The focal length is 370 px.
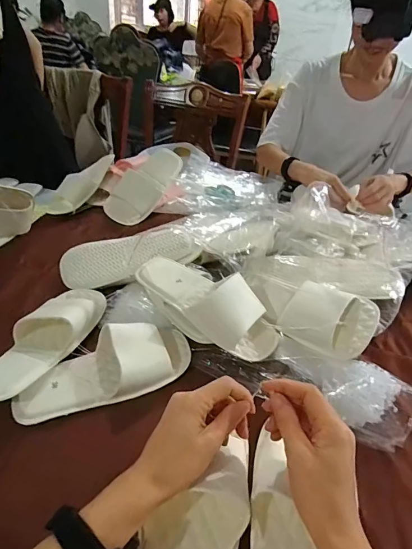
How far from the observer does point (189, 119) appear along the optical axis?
1.52m

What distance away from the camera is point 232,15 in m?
2.40

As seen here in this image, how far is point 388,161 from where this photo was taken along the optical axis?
1.12 metres

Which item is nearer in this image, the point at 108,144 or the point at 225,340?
the point at 225,340

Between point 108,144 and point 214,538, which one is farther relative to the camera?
point 108,144

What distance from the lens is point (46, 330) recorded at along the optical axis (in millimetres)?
561

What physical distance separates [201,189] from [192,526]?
2.666 ft

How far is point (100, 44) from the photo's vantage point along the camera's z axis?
2.11 m

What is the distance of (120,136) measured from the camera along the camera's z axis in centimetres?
161.3

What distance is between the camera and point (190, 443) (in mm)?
328

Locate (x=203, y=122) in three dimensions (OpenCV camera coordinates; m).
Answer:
(-0.010, -0.624, 1.505)

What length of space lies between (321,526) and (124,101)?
1622 millimetres

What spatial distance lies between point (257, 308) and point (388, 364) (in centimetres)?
21.8

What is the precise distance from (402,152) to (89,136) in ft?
3.89

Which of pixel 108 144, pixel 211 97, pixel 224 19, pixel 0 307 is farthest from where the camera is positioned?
pixel 224 19

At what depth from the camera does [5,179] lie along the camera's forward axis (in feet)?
3.85

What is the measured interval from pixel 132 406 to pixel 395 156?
104.8cm

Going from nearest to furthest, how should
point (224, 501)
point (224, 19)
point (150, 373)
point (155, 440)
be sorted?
point (155, 440) → point (224, 501) → point (150, 373) → point (224, 19)

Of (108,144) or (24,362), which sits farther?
(108,144)

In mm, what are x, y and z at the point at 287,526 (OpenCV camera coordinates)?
(79, 245, 357)

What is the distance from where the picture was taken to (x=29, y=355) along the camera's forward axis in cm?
50.4

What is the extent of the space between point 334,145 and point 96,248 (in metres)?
0.82

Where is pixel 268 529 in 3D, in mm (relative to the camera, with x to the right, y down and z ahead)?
(60, 245, 353)
